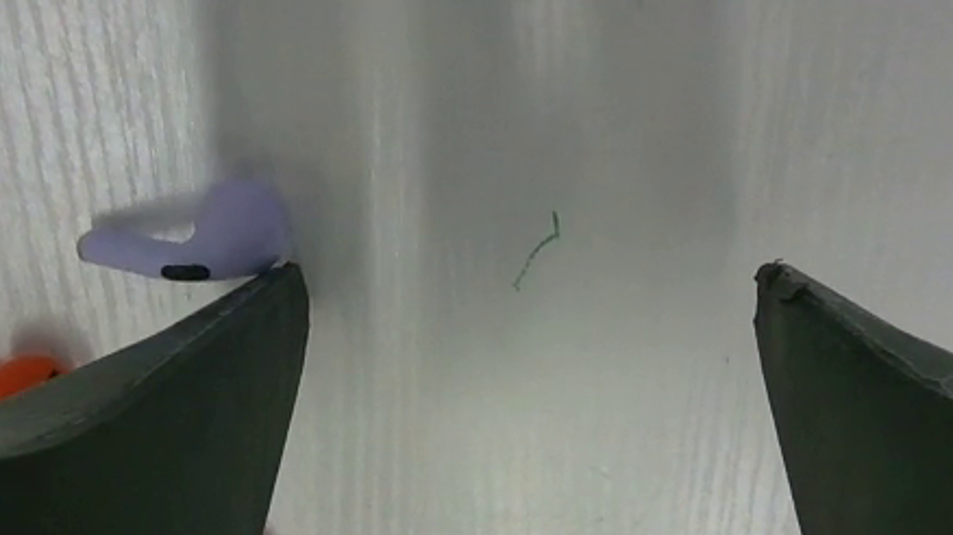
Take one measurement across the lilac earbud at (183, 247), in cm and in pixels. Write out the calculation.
Real span ≈ 2.9 cm
Endpoints: (123, 269), (285, 211)
Span in the image = √((285 - 123)² + (269 - 211)²) = 172 px
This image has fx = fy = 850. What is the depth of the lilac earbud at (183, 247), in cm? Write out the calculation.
Depth = focal length × real span / span in the image = 850 × 2.9 / 172 = 14.3 cm
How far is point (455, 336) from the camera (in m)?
0.164
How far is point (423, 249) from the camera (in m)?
0.155
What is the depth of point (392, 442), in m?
0.171
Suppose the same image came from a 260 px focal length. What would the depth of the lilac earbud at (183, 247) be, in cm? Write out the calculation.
Depth = focal length × real span / span in the image = 260 × 2.9 / 172 = 4.4 cm
